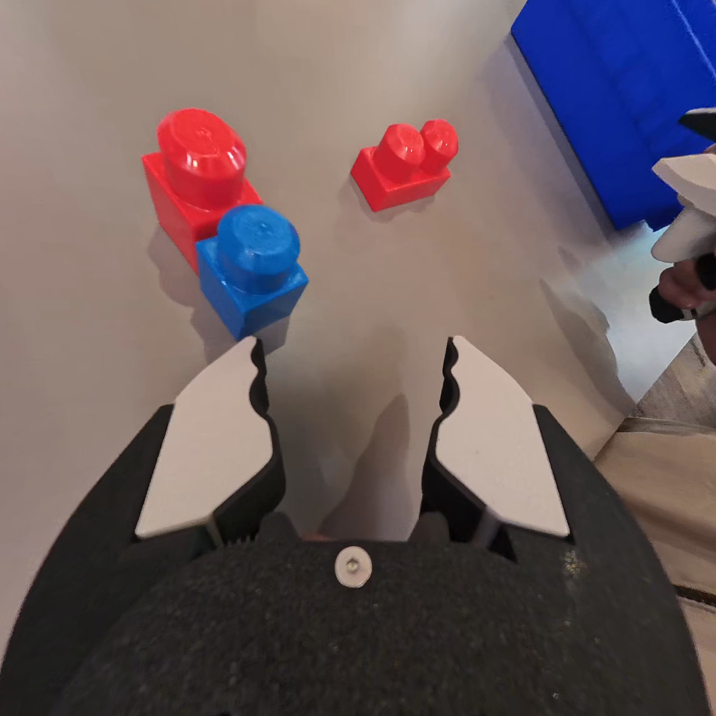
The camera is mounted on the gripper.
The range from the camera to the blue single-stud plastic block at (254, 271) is 0.10 m.
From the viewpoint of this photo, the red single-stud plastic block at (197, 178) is 0.10 m away.
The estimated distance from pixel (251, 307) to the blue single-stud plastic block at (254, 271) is 0.02 m.
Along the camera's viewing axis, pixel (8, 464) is 0.10 m out.
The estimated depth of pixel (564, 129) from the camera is 0.34 m.
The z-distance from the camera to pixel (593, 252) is 0.30 m.
